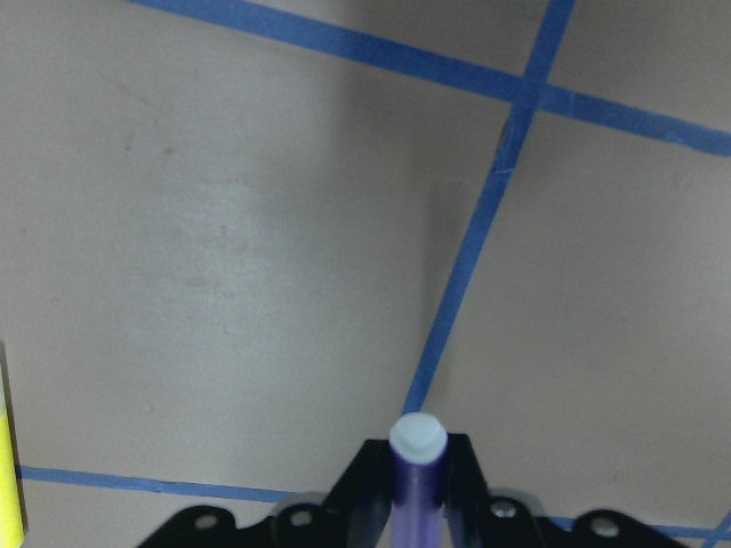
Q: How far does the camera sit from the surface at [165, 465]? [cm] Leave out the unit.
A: 28.2
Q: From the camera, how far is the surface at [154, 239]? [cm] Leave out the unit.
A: 22.3
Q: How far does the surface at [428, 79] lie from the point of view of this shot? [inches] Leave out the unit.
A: 8.0
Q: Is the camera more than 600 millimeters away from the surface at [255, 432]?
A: No
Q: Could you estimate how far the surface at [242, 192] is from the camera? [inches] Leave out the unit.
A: 8.6
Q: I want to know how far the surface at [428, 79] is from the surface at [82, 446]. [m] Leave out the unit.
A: 0.245
